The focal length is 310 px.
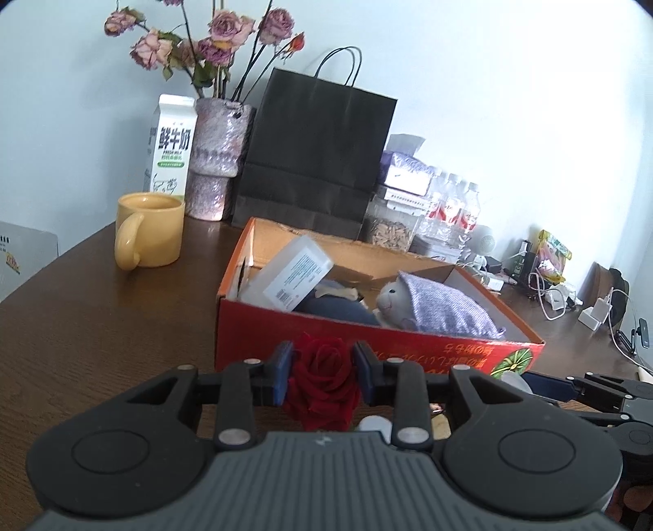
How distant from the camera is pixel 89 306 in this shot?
9.41 inches

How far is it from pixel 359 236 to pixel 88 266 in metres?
0.515

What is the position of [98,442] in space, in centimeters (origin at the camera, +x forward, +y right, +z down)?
(4.5, -5.0, 3.7)

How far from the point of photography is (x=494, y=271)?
76.3 cm

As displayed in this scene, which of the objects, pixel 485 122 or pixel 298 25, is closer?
pixel 298 25

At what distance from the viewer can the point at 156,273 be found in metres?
0.338

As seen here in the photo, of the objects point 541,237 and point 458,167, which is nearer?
point 458,167

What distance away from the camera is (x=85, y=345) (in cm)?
19.5

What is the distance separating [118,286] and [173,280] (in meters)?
0.071

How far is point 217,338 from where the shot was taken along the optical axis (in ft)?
0.680

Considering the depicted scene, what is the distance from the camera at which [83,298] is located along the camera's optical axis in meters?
0.246

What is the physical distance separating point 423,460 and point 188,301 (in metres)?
0.307

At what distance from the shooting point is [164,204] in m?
0.386

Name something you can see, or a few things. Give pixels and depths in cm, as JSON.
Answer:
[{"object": "lilac knitted toy", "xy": [441, 306], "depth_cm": 30.0}, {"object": "yellow mug", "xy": [149, 235], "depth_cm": 32.3}, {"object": "plastic case", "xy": [294, 274], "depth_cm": 26.1}, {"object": "red cardboard box", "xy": [401, 345], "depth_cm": 22.5}]

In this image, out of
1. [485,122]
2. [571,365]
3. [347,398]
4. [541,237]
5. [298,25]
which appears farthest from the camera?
[541,237]

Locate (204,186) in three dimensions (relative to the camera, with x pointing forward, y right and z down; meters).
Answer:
(0.547, -0.233, -0.167)

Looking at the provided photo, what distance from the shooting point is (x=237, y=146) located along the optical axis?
1.735 feet

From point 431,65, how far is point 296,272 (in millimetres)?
660
